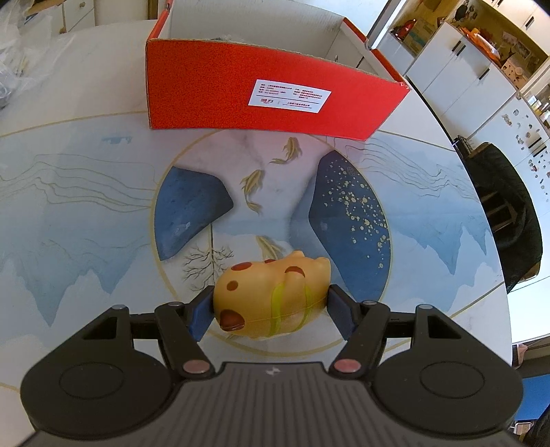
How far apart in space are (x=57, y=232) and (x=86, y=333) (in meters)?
0.165

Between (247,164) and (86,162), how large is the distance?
16.8cm

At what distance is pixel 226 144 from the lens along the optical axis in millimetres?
255

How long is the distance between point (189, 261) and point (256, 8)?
0.367m

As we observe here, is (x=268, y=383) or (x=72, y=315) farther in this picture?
(x=72, y=315)

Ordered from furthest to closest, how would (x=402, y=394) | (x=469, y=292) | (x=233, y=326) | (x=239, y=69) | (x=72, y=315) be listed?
1. (x=469, y=292)
2. (x=239, y=69)
3. (x=72, y=315)
4. (x=233, y=326)
5. (x=402, y=394)

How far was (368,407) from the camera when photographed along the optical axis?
4.4 centimetres

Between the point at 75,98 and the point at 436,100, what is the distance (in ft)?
8.160

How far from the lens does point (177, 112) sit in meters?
0.223

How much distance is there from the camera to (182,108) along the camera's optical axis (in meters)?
0.219

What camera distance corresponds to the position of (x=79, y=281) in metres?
0.161

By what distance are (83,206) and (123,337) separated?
17.8cm

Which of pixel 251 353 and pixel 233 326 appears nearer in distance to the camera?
pixel 233 326

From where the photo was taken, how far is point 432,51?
1.580 m

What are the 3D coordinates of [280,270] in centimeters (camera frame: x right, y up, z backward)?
(0.5, -2.2, -13.1)

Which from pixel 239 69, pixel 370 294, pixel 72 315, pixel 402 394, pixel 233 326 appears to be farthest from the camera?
pixel 370 294

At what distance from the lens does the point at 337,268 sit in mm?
233

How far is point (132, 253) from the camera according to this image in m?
0.185

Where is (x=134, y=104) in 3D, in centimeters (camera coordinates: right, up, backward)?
(-16.1, 14.6, -24.5)

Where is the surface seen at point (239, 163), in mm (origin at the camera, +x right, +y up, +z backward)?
(-32, 65, -250)

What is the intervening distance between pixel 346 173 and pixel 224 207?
0.151 meters

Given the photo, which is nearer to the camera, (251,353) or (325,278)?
(325,278)

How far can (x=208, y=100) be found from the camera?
21.8 centimetres
